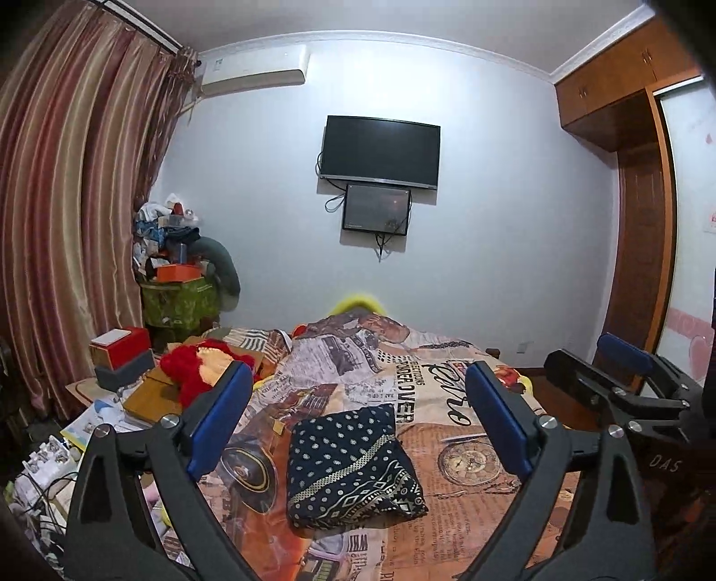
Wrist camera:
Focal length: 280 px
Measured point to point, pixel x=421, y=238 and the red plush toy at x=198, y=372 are 150.2 centimeters apart.
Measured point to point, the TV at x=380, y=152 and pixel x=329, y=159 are 32.7 centimeters apart.
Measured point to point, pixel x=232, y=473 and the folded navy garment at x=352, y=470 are 20.5 centimeters apart.
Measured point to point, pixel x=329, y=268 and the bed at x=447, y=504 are 160.4 centimeters apart.
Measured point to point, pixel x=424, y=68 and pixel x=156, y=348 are 276.3 centimeters apart.
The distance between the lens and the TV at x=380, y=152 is 158.9 centimeters.
